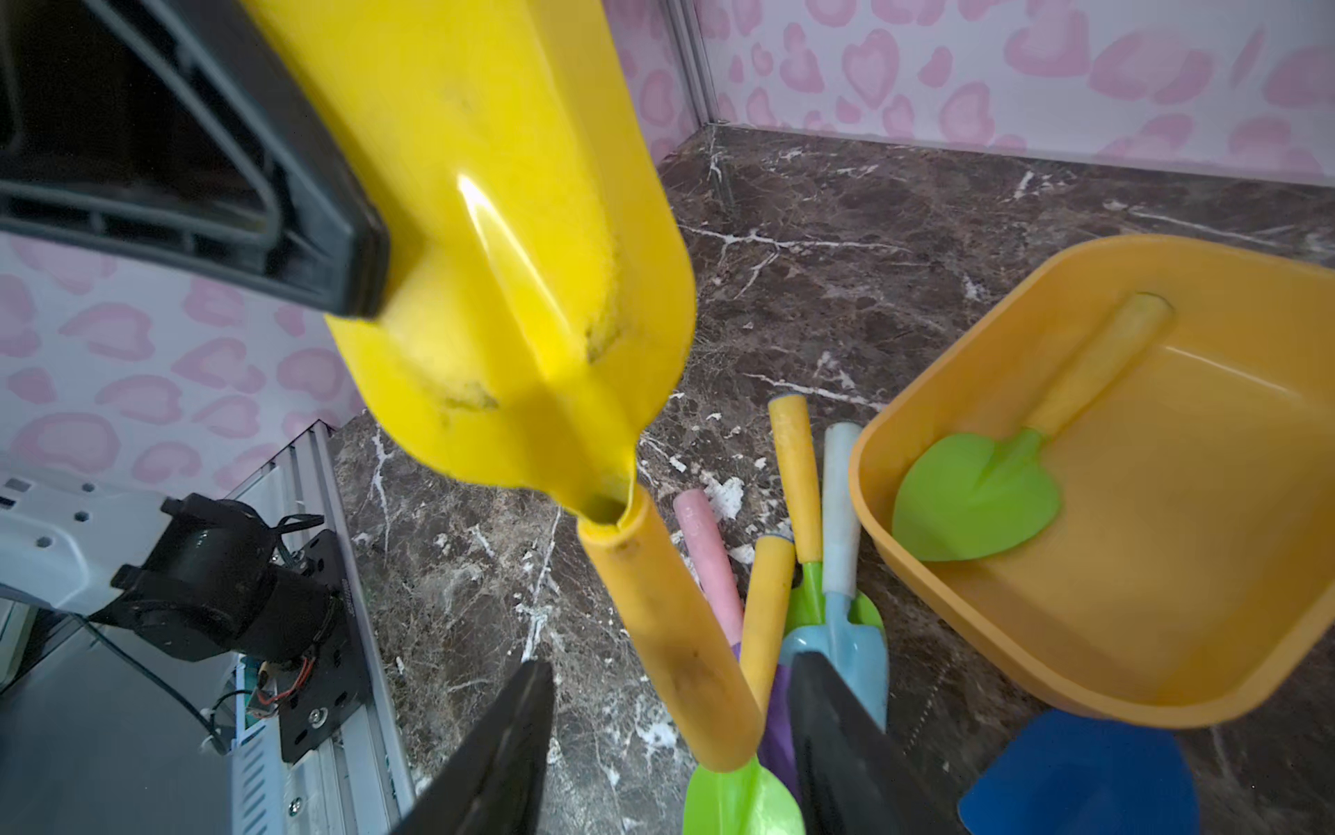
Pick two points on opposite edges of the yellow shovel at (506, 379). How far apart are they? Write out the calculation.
Actual span ~ 5.9 cm
Endpoints: (375, 414), (692, 330)
Span in the image = sqrt((692 - 375)**2 + (414 - 330)**2) = 328 px
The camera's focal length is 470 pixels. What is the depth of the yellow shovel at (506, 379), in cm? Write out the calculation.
Distance from the camera = focal length * actual span / span in the image = 470 * 5.9 / 328 = 8.5 cm
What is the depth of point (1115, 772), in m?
0.204
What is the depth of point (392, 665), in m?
0.372
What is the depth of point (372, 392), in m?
0.083
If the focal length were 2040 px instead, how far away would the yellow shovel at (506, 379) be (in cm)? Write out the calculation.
Distance from the camera = focal length * actual span / span in the image = 2040 * 5.9 / 328 = 36.7 cm
